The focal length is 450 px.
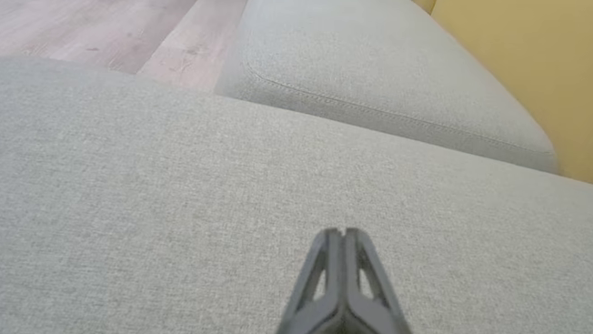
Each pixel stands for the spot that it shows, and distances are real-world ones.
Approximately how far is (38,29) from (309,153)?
1.33 metres

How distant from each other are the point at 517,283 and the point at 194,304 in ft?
0.69

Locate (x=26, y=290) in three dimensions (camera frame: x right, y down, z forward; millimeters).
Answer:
(-123, 57, 209)

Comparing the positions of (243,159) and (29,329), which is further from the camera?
(243,159)

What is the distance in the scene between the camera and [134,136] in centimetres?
34.1

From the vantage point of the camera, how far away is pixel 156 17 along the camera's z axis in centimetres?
176.0

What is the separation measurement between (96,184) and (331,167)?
0.17 meters

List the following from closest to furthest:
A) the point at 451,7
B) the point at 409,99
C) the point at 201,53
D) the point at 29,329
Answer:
the point at 29,329, the point at 409,99, the point at 451,7, the point at 201,53

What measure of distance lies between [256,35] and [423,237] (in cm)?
55.1

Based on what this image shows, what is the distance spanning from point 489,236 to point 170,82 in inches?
45.38

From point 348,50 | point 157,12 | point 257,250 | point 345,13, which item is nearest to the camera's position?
point 257,250

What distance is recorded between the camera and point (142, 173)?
0.990ft

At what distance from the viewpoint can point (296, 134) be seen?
0.41m

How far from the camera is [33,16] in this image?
1.47m

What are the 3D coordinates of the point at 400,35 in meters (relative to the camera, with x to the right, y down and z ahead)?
(0.210, -0.263, 0.900)

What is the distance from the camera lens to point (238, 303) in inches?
8.90

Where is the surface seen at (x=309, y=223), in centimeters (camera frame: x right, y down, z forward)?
(0.9, 3.7, 29.2)

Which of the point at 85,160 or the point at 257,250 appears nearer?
the point at 257,250

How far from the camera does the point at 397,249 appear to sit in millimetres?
287

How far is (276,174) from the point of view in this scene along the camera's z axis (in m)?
0.34

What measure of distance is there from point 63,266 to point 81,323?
37mm

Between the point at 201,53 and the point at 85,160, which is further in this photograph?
the point at 201,53

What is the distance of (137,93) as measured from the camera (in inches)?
16.42
